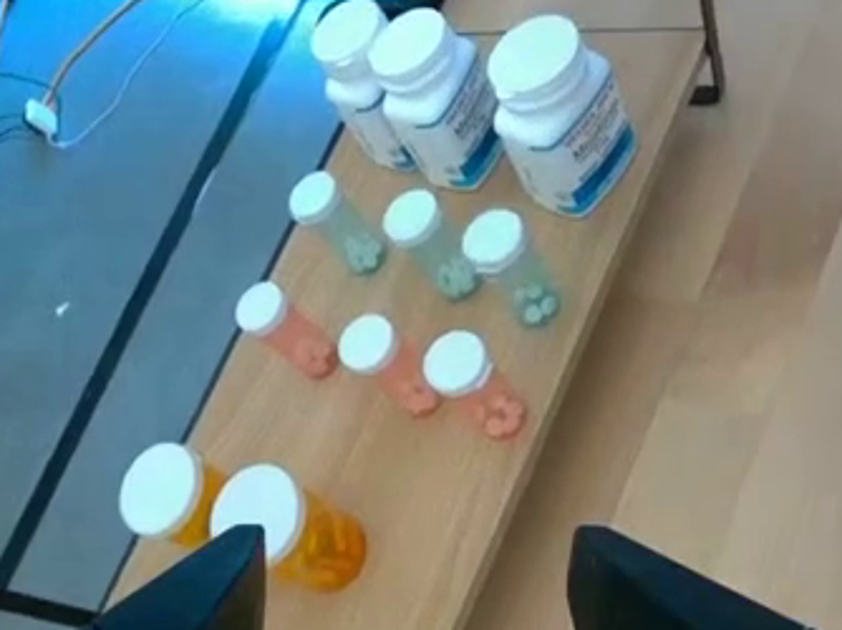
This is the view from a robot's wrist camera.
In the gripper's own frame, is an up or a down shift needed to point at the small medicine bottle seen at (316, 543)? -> down
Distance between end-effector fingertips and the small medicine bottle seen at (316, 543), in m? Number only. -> 0.250
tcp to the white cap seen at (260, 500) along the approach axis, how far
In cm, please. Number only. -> 21.7
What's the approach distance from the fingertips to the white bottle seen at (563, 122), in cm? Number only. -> 27.8
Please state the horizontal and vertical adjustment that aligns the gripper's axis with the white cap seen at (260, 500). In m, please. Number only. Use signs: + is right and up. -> [-0.045, -0.088]
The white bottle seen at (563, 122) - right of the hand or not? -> yes
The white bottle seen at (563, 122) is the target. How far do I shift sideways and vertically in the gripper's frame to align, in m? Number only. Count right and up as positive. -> [0.084, 0.062]
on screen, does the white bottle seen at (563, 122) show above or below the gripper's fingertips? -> above
